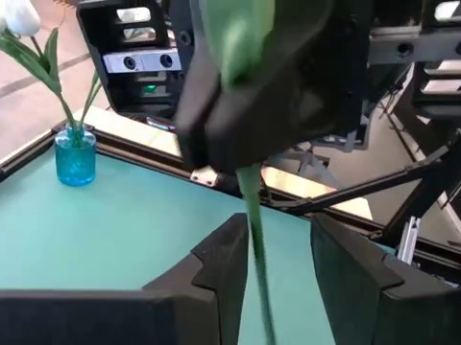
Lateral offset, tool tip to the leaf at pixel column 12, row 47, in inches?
11.6 to the left
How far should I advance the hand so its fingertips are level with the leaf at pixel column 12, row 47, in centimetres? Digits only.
29.3
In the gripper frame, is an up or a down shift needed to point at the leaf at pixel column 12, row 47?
up
